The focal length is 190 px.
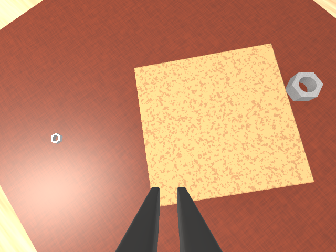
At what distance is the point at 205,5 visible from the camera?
0.226 metres

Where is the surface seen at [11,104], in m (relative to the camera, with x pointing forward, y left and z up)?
(0.216, 0.180, 0.024)

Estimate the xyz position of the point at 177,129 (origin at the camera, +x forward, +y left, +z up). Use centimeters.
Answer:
(14.8, -0.8, -0.2)

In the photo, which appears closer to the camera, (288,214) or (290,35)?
(288,214)

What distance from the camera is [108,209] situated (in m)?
0.187

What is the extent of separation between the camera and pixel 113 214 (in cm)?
18.5

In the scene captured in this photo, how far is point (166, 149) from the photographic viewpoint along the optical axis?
0.477ft

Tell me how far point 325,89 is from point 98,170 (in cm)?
25.2

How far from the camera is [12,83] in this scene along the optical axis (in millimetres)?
221

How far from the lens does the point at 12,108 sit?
0.215 m

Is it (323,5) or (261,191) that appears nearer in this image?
(261,191)

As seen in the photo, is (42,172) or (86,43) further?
(86,43)

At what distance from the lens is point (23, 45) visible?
0.231m

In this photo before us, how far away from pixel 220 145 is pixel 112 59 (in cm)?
15.9

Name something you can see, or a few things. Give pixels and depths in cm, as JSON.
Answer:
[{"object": "box", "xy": [219, 125], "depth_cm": 14.6}, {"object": "nut", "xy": [54, 137], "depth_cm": 20.2}]

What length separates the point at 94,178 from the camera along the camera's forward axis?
193 mm

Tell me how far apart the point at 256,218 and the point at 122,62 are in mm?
214

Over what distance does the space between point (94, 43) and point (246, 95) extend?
0.603 ft
